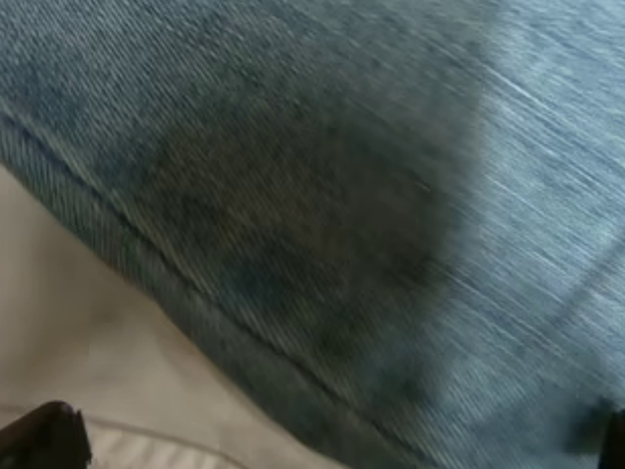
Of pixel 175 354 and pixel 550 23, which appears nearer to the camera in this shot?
pixel 550 23

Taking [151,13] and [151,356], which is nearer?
[151,13]

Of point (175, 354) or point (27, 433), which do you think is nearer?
point (27, 433)

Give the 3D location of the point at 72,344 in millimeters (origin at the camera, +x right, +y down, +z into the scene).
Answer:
(-38, 17, 108)

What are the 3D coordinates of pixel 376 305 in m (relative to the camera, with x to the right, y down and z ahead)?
(0.010, 0.010, 0.099)

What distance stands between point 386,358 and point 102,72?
0.058 m

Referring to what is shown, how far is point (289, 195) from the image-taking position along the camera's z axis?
9.5 cm

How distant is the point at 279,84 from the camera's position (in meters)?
0.091

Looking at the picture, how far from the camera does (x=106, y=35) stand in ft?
0.296

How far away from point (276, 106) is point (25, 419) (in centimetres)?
5.2

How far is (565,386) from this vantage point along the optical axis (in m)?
0.101

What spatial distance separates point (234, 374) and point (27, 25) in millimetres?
59

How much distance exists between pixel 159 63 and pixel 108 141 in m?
0.013

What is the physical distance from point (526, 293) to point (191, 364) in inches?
2.13

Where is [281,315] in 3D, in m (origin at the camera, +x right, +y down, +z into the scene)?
(-0.005, 0.012, 0.100)

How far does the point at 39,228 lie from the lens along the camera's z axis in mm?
104

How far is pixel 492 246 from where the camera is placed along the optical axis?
3.72 inches

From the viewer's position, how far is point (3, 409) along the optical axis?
0.111 m

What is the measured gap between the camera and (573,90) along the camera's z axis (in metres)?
0.089

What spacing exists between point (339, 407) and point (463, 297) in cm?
2.6

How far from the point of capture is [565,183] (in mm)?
92
